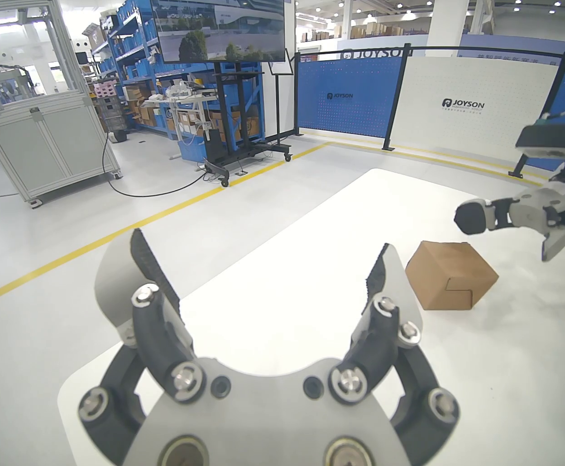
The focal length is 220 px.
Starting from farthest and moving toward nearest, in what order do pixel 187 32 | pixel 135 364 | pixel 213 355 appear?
pixel 187 32 → pixel 213 355 → pixel 135 364

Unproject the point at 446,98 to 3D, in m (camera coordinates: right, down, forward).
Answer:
(1.801, -1.474, 2.347)

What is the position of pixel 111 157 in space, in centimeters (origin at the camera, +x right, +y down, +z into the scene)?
(-187.7, -83.7, 221.2)

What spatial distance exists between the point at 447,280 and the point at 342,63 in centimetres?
344.1

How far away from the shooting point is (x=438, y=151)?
2.800m

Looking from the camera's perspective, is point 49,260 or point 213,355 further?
point 49,260

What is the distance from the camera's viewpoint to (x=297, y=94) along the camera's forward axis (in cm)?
339.7

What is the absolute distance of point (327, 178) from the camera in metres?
2.248

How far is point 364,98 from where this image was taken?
9.367 feet

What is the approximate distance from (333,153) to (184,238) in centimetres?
227.9

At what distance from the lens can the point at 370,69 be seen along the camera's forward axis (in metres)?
2.653

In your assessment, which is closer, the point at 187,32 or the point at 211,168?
the point at 187,32

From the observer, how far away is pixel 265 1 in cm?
189.8

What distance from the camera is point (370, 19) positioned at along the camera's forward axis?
3860 mm

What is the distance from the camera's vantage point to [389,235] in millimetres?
506

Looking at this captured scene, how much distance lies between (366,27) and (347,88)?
2.071 m

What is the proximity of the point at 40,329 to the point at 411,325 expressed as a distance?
1.498 metres

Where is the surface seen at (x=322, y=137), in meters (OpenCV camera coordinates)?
(0.671, -1.605, 3.655)

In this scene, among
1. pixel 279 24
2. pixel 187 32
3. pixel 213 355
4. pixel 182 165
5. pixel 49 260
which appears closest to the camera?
pixel 213 355

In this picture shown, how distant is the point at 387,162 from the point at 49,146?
3.518 metres

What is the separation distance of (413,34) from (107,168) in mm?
4761

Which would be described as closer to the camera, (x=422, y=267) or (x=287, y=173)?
(x=422, y=267)

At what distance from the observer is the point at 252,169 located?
2463 millimetres
